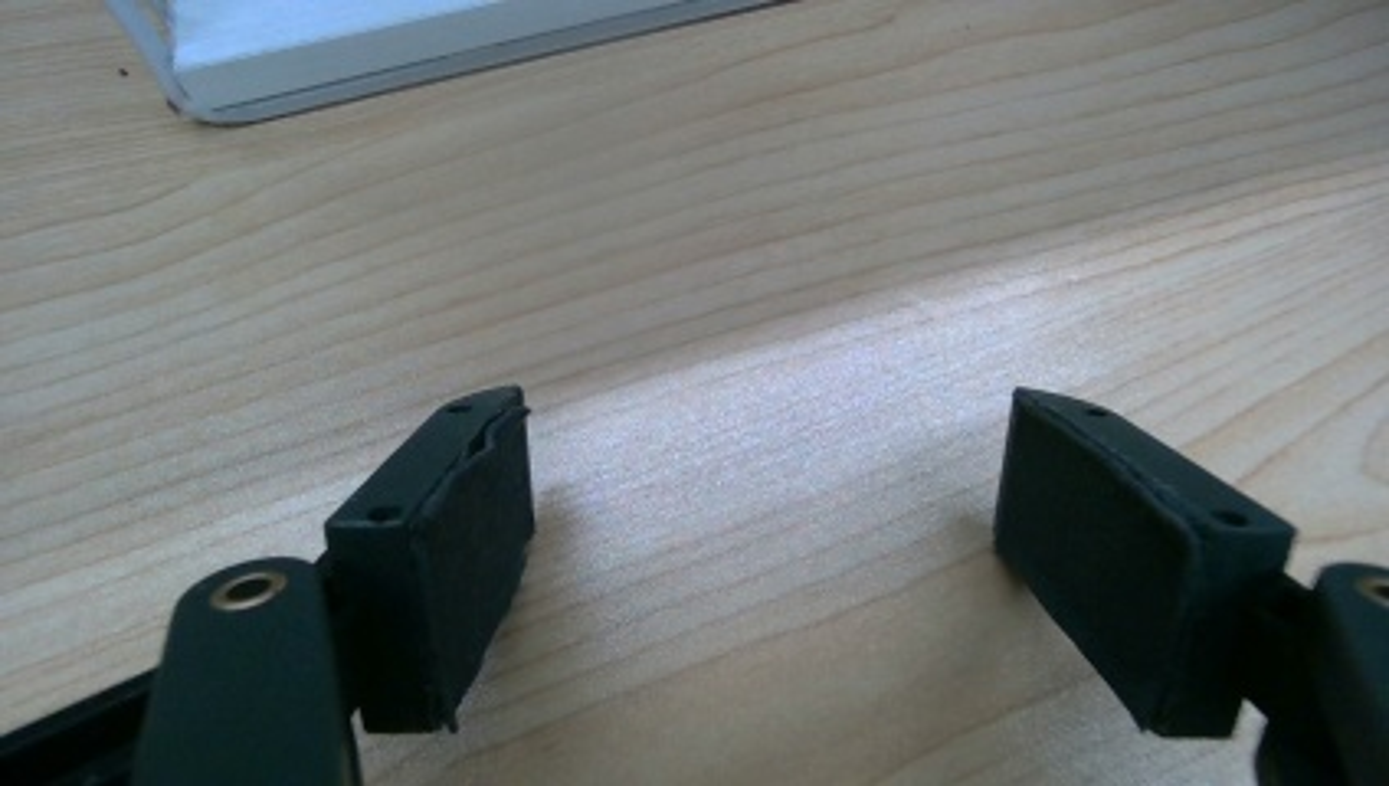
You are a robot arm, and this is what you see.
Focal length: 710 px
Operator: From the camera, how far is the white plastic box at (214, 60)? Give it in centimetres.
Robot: 13.5 cm
